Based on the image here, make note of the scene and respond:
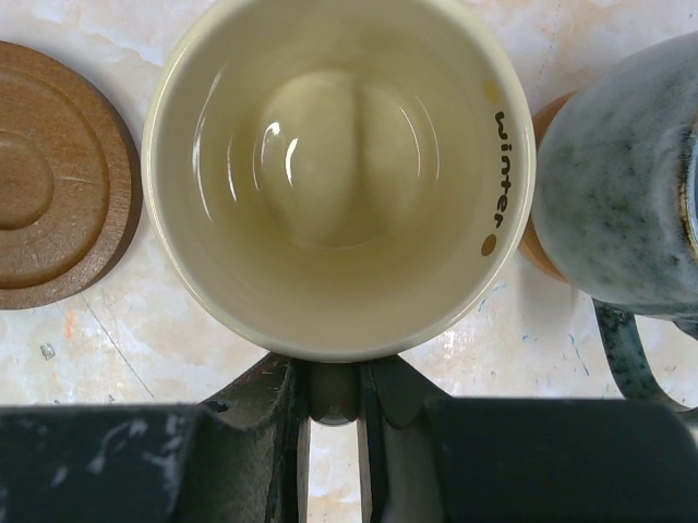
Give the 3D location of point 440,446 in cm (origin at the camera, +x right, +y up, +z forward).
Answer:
(0.8, -1.5, 3.5)

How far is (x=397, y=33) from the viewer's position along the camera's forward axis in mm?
103

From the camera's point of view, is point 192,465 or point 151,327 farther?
point 151,327

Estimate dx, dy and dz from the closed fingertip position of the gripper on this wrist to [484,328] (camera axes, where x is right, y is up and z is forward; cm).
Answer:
(6.9, -1.0, 5.5)

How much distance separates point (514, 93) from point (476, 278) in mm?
40

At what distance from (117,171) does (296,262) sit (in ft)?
0.321

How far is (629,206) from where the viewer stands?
0.117 meters

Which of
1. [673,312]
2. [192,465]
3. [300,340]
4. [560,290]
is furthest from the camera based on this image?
[560,290]

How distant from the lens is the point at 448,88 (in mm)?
109

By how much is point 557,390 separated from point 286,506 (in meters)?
0.183

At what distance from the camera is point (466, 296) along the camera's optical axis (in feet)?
0.304

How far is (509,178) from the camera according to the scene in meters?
0.095

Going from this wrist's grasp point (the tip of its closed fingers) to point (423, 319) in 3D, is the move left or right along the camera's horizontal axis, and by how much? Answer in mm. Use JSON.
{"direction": "right", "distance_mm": 21}

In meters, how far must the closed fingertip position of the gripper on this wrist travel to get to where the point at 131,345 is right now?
0.109

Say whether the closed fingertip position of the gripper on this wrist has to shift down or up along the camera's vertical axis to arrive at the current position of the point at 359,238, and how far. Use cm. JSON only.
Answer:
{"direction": "up", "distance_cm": 2.9}

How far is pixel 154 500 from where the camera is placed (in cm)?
2.9

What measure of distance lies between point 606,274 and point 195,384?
0.577 ft

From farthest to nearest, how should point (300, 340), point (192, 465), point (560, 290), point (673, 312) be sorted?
point (560, 290), point (673, 312), point (300, 340), point (192, 465)

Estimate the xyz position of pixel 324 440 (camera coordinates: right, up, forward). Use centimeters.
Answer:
(-1.2, -8.6, 20.7)

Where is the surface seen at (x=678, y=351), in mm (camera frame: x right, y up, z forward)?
(165, -43, 212)

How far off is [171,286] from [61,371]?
2.59 inches

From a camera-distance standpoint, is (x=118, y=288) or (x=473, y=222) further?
(x=118, y=288)

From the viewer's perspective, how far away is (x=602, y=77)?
0.145 meters

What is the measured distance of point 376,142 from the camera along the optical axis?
0.140 metres

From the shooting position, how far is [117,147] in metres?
0.174

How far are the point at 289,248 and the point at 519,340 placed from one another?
13.0 cm

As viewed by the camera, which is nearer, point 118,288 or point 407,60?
point 407,60
